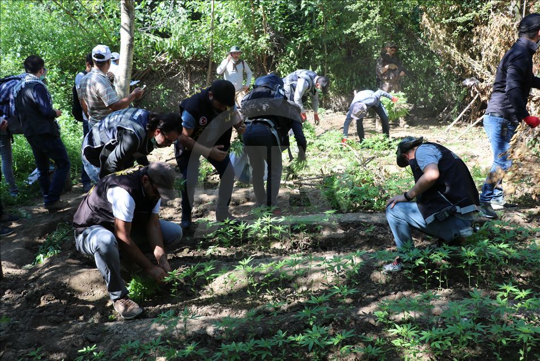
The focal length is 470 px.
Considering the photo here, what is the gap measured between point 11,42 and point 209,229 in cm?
1056

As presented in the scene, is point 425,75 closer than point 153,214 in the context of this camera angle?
No

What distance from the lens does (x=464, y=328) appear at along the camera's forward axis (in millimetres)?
2879

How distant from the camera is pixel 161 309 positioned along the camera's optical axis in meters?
3.90

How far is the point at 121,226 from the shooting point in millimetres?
3738

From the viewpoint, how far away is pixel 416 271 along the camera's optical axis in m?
3.93

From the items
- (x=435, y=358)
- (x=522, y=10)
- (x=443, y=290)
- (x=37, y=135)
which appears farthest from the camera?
(x=522, y=10)

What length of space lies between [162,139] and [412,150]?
7.26 feet

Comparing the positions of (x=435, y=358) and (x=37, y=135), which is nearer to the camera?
(x=435, y=358)

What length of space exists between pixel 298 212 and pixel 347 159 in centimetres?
145

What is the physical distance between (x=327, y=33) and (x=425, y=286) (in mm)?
9732

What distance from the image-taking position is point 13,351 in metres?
3.36

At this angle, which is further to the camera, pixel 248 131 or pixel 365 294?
pixel 248 131

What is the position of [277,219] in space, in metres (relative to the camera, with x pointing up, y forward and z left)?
(-0.41, 4.84, -0.08)

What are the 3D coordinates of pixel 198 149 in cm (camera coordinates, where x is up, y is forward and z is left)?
(30, 462, 70)

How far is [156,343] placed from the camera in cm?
311

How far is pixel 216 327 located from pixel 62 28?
1162 centimetres

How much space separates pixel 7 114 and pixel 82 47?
6774mm

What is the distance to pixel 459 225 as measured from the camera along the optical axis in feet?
12.5

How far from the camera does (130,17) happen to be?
212 inches

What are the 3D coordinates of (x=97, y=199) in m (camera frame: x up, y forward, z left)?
(-0.16, 3.93, 1.45)

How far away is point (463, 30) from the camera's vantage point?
10.2 meters

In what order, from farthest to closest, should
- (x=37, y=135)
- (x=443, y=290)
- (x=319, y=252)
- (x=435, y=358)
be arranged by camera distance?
(x=37, y=135) > (x=319, y=252) > (x=443, y=290) > (x=435, y=358)
